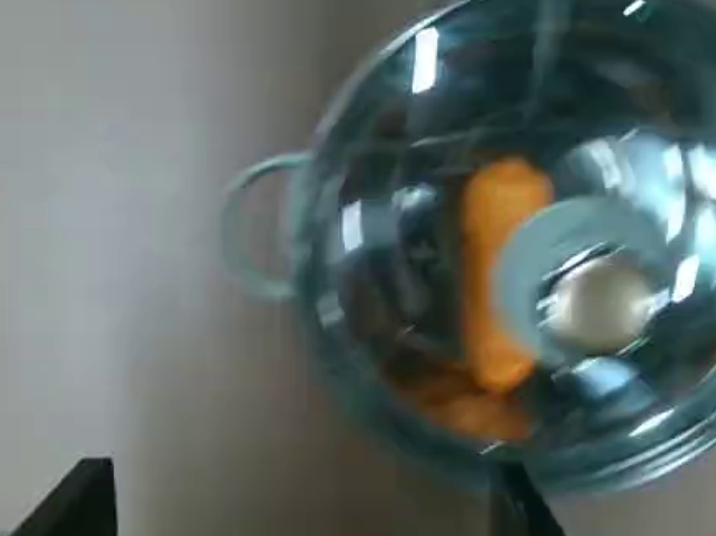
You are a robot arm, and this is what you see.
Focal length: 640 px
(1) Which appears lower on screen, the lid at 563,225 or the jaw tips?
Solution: the jaw tips
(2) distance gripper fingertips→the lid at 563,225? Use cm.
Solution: 13.7
